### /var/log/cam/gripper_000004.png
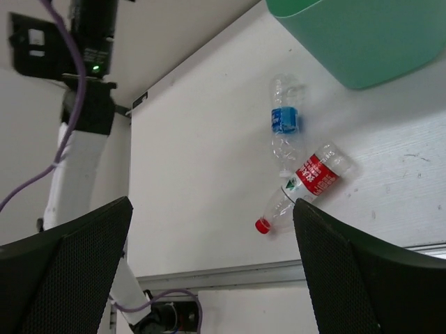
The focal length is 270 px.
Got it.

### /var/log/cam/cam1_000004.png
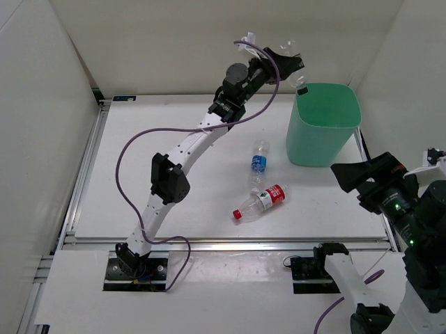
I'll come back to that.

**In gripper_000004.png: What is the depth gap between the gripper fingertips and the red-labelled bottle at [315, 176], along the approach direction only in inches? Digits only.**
8.7

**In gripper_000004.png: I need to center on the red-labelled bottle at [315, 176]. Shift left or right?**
right

